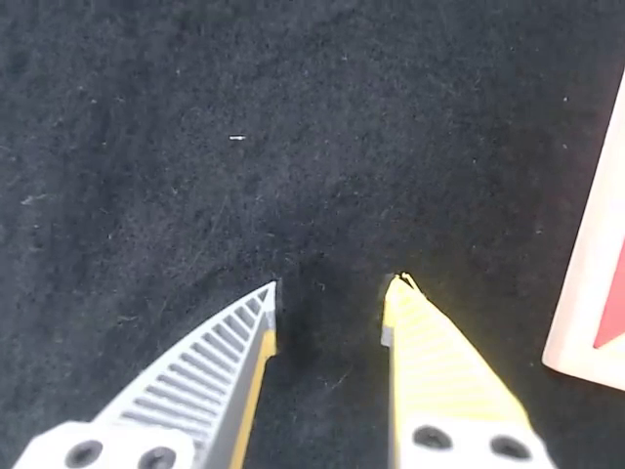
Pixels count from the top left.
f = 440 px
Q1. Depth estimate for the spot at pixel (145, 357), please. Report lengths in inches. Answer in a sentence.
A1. The spot at pixel (145, 357) lies at roughly 5.4 in from the camera.

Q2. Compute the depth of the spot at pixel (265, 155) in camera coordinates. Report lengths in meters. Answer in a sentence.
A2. The distance between the lens and the spot at pixel (265, 155) is 0.139 m.

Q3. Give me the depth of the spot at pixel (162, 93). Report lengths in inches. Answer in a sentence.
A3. Looking through the camera, the spot at pixel (162, 93) is about 5.4 in away.

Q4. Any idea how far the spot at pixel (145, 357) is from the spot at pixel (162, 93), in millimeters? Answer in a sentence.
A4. The spot at pixel (162, 93) lies at a distance from the spot at pixel (145, 357) of about 81 mm.

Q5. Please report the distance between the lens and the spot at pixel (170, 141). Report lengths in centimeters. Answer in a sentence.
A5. The spot at pixel (170, 141) is at a depth of 13.7 cm.

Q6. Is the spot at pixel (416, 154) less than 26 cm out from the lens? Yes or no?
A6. yes

